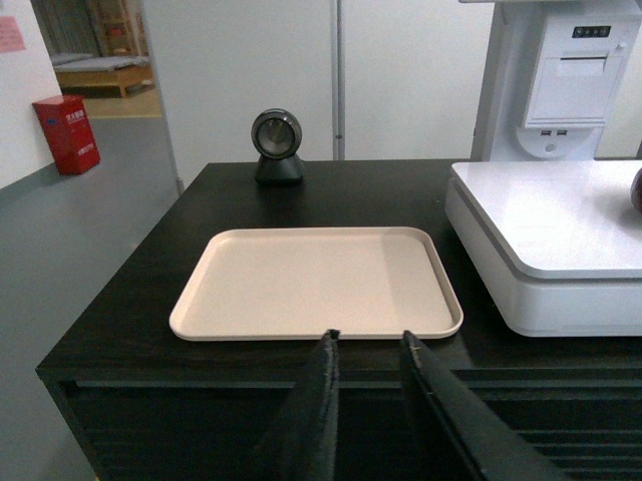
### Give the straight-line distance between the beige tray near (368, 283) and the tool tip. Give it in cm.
37.8cm

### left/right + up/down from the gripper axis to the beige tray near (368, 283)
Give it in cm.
4.0cm to the right, 20.8cm down

